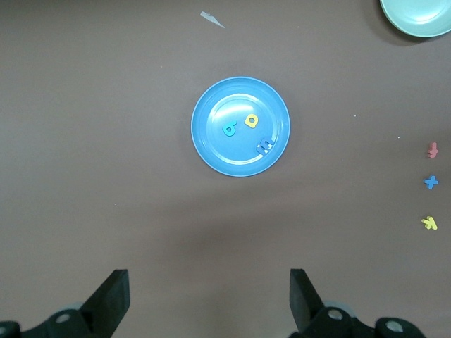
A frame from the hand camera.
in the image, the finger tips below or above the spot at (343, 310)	above
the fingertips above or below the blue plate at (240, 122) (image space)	below
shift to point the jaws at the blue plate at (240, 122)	right: 3.6 centimeters, up: 12.8 centimeters
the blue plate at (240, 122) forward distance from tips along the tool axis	40.8 centimeters
